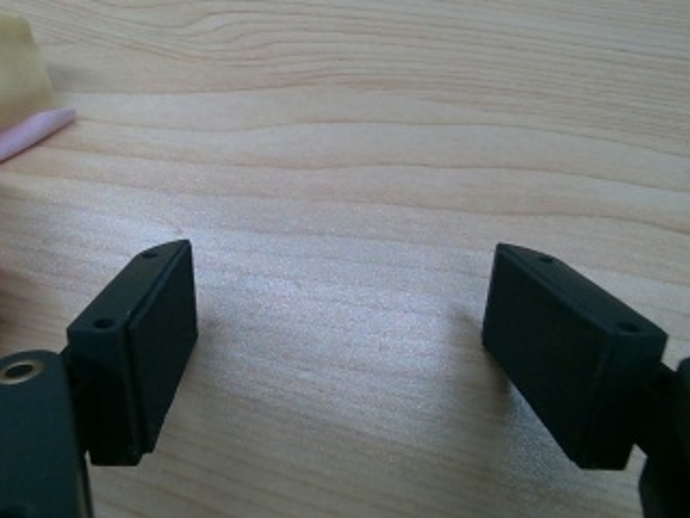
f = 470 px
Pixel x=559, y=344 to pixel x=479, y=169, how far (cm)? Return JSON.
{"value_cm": 6.9}
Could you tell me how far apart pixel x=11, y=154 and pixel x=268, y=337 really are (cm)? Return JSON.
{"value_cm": 9.0}
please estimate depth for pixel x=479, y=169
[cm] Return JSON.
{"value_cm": 13.1}
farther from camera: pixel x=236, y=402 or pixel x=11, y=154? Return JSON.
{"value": "pixel x=11, y=154"}
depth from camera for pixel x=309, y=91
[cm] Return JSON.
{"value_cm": 14.1}
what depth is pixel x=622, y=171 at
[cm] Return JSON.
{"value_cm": 13.4}
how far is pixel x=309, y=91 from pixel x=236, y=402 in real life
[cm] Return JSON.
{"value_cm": 9.3}
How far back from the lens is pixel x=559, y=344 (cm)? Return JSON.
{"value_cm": 7.3}
